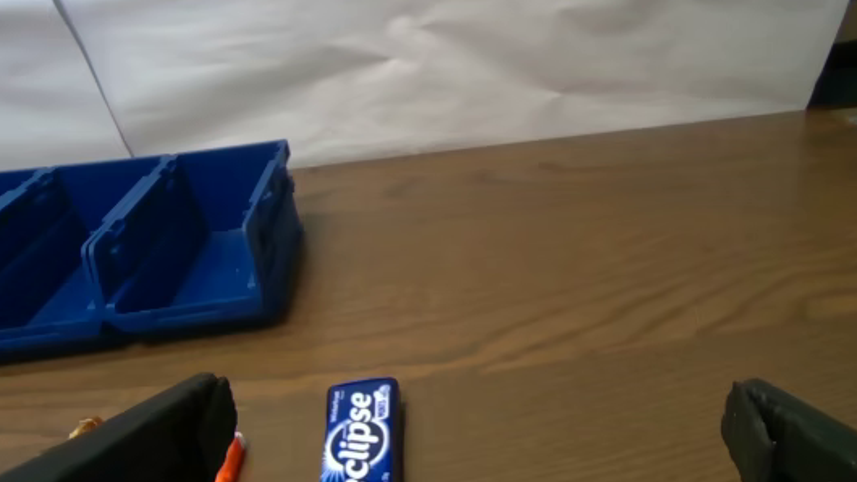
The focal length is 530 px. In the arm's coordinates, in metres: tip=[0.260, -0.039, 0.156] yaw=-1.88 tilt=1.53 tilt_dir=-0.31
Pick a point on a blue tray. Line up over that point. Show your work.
Blue tray: pixel (139, 246)
Going straight down, the gripper lands: below the image
Error right in the image ~ -0.255 m
Error up in the image ~ 0.233 m
Image right, in the arm's axes = (cos(yaw), sin(yaw)) = (cos(-1.88), sin(-1.88)) = (-0.304, -0.953)
Image up, in the arm's axes = (-sin(yaw), cos(yaw)) = (0.953, -0.304)
Move = error right * image right + error up * image up = -0.255 * (-0.304, -0.953) + 0.233 * (0.953, -0.304) = (0.300, 0.172) m
Target = tip + move = (0.260, -0.039) + (0.300, 0.172) = (0.560, 0.133) m
Length of the move = sqrt(0.300**2 + 0.172**2) = 0.346 m
Lined up already (within 0.02 m)? 0.346 >= 0.02, so no
